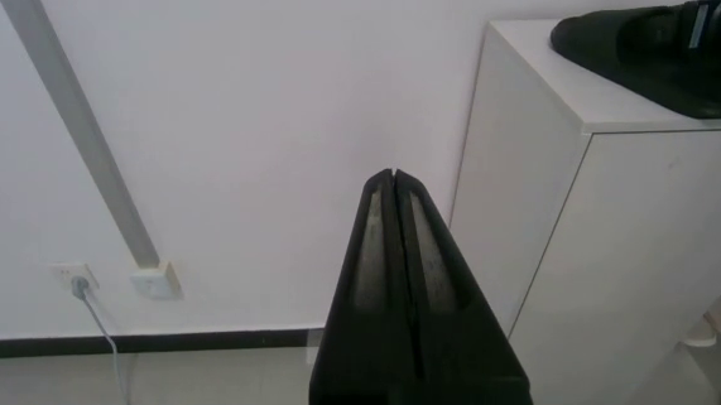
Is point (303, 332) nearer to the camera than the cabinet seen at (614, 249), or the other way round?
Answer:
the cabinet seen at (614, 249)
